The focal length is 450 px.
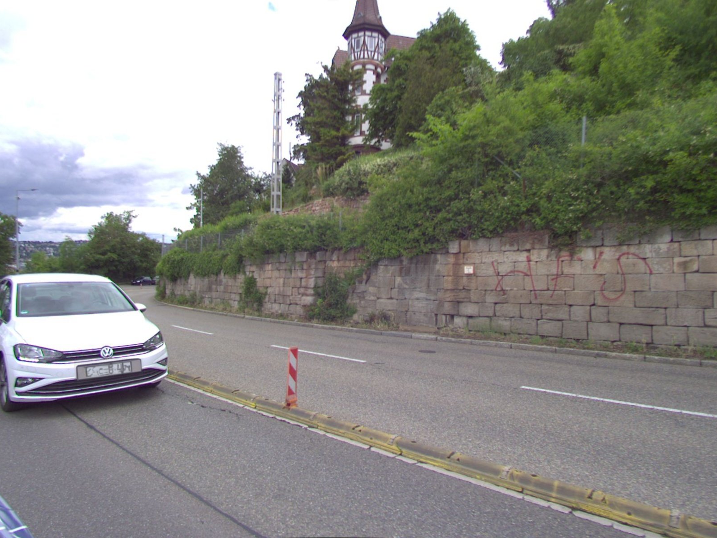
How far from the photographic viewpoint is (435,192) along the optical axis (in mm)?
11574

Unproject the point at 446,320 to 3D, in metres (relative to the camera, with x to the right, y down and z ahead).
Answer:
(2.17, 1.24, 11.21)

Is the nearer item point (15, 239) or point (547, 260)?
point (547, 260)

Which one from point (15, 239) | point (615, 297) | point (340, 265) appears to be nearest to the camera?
point (615, 297)

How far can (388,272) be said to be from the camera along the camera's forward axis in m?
12.4

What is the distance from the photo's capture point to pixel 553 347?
905 centimetres

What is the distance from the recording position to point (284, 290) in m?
15.8

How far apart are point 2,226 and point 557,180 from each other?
57.7 meters

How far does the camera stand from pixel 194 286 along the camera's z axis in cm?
2331

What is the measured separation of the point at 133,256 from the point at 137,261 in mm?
4217

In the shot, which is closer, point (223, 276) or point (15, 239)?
point (223, 276)

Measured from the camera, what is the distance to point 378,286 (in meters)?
12.7

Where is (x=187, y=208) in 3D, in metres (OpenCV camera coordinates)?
(-24.16, -8.24, 61.70)

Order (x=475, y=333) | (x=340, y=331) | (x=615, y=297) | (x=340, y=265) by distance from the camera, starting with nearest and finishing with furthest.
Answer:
(x=615, y=297), (x=475, y=333), (x=340, y=331), (x=340, y=265)

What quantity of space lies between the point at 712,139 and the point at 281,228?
12.5 m

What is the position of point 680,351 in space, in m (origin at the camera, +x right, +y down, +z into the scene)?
(5.55, 1.39, 8.03)

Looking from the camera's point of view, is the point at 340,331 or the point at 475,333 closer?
the point at 475,333

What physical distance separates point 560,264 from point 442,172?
3.55 metres

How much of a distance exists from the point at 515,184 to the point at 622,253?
8.75 feet

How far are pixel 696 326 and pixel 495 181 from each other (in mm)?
4623

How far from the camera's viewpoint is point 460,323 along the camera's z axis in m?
11.0

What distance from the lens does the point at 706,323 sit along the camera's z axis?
8.00 metres

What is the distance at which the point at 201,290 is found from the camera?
22223 mm
